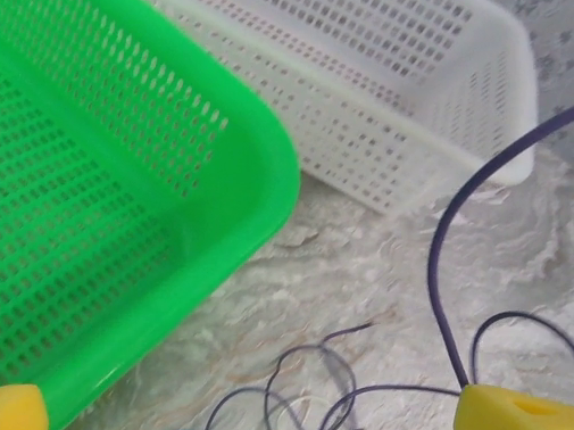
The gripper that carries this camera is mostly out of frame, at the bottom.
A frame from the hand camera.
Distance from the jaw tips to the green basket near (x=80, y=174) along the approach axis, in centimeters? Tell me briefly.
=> The green basket: 21.8 cm.
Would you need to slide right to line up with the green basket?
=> No.
